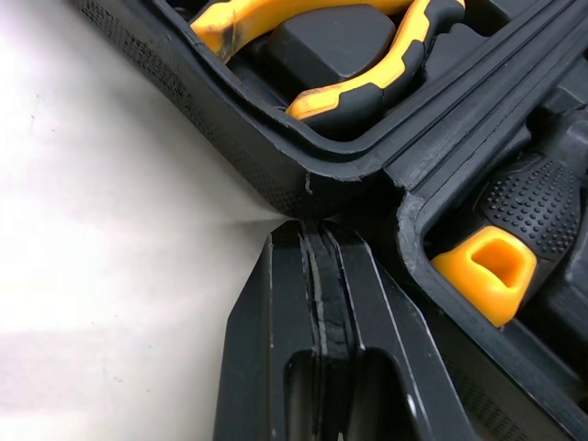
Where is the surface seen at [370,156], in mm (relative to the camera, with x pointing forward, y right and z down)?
(79, 17, -14)

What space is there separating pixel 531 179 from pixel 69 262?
0.118m

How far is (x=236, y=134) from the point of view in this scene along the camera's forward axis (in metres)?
0.085

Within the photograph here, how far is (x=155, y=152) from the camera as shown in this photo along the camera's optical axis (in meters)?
0.101

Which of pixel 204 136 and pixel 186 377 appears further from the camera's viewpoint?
pixel 204 136

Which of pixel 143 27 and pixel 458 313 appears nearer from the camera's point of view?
pixel 458 313

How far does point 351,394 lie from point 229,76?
0.068 m

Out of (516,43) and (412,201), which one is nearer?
(412,201)

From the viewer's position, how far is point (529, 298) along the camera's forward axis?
0.083 m

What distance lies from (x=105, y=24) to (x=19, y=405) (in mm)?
105

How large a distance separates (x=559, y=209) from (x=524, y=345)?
35 mm

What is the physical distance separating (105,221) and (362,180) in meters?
0.065

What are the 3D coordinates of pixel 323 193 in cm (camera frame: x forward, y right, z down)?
(7.9, 0.6, -0.6)

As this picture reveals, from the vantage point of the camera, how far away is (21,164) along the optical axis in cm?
9.1

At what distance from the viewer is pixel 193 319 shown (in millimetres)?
85

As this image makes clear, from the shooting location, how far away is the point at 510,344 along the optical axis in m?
0.067

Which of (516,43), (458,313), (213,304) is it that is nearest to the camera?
(458,313)

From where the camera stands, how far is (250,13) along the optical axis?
9.7 centimetres

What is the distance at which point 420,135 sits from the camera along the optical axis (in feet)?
0.279

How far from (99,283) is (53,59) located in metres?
0.073

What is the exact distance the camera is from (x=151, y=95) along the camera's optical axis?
10.8 centimetres

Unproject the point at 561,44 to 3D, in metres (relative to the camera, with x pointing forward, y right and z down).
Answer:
(0.125, 0.093, -0.061)

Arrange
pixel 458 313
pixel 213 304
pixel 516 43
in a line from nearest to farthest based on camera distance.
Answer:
1. pixel 458 313
2. pixel 213 304
3. pixel 516 43
